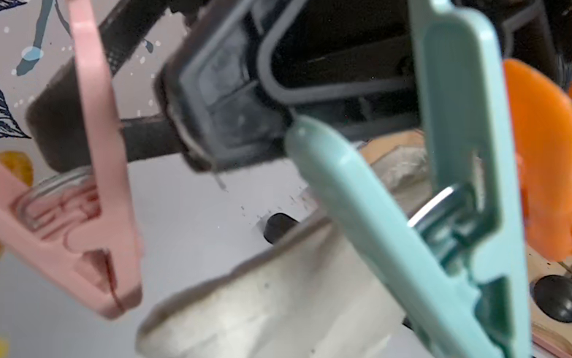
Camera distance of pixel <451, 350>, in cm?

about 8.8 cm

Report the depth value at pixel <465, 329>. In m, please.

about 0.085 m

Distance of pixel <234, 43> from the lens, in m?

about 0.068 m

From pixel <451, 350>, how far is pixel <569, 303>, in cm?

about 59.3 cm

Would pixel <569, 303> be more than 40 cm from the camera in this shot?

yes

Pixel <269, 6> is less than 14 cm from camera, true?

yes

